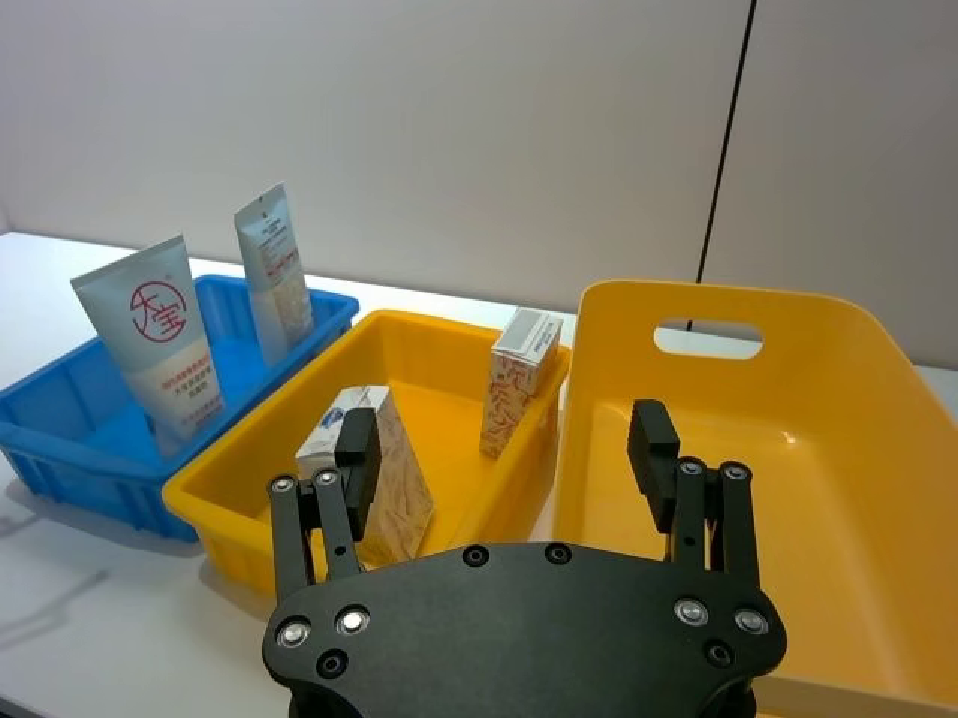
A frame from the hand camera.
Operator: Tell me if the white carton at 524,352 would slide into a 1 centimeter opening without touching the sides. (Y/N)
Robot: N
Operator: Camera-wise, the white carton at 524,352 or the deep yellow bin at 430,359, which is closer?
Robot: the white carton
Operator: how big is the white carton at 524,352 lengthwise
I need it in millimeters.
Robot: around 99 millimeters
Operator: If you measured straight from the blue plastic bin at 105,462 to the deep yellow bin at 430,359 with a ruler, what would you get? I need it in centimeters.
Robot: around 24.7 centimeters
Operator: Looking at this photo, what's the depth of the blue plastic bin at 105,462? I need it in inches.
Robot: around 13.8 inches
